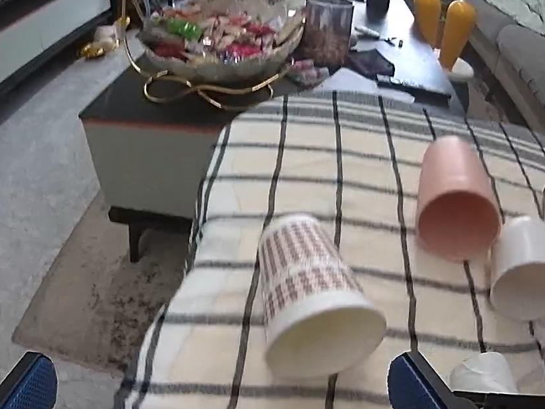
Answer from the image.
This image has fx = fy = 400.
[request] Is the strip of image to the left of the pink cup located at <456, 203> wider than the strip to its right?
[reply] yes
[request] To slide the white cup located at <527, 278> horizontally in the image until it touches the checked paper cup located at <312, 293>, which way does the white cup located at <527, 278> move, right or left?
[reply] left
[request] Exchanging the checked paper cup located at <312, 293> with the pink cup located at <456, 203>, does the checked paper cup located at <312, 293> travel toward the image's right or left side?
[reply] right
